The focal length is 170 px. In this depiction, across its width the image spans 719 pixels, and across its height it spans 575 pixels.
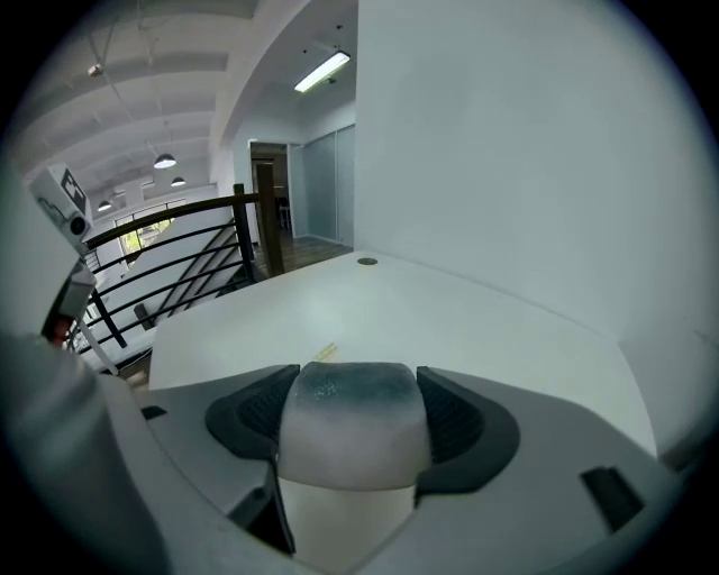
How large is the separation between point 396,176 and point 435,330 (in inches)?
17.48

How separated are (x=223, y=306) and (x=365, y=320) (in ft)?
0.943

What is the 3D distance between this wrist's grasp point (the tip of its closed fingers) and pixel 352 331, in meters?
0.144

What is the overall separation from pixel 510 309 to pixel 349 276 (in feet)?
1.247

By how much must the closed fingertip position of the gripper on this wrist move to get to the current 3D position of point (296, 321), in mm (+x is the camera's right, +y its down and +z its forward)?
(-95, 7, 160)

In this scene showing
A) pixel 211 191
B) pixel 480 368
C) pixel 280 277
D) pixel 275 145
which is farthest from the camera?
pixel 211 191

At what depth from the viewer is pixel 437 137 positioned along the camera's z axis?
1.059ft

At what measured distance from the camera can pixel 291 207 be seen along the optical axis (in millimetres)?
4221

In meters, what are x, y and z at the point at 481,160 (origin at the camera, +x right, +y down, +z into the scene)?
(0.281, -0.285, 0.280)

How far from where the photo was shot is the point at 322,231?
4423 mm

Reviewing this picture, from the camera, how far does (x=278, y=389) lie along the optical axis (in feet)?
0.216

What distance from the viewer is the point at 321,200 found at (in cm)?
396.2

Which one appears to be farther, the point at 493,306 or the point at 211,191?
the point at 211,191

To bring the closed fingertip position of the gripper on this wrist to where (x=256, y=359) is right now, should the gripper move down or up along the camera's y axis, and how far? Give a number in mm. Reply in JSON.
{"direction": "down", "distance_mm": 45}

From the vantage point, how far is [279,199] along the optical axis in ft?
14.999

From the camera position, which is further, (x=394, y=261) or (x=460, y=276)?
(x=394, y=261)

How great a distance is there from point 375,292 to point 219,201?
1.543 m

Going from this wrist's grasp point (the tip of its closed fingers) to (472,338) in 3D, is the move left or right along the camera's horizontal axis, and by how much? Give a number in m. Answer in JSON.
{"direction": "right", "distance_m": 0.188}

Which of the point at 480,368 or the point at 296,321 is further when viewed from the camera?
the point at 296,321

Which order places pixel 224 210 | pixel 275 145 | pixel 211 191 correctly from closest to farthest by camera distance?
pixel 224 210, pixel 275 145, pixel 211 191

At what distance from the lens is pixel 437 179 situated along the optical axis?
0.371 metres

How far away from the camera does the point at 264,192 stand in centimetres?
130.0

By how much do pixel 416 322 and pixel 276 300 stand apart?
26.5cm

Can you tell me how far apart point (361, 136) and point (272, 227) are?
4.272 ft

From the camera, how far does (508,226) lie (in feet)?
0.968

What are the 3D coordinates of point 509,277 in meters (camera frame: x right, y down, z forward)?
(0.366, -0.018, 0.328)

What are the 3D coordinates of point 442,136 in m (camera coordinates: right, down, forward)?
(0.210, -0.371, 0.314)
